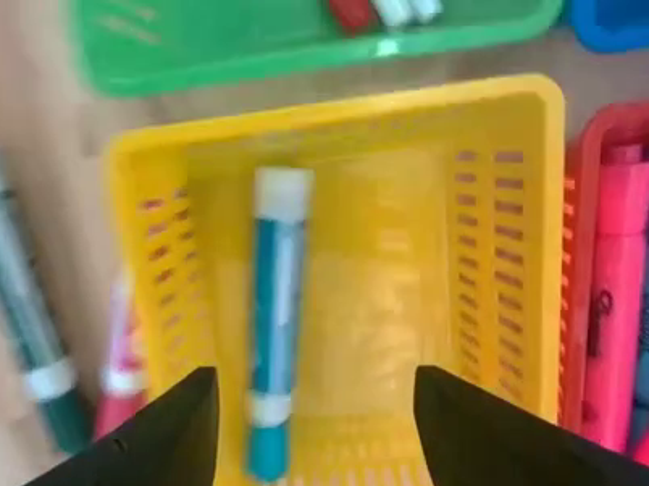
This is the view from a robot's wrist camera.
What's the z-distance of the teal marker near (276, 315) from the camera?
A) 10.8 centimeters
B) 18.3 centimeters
B)

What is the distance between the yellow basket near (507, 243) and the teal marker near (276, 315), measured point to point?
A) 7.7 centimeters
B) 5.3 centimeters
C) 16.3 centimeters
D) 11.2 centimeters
A)

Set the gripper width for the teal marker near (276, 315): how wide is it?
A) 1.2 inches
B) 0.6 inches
B)

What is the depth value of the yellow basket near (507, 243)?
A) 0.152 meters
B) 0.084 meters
A)

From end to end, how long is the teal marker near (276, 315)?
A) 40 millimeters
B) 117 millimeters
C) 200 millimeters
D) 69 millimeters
B)

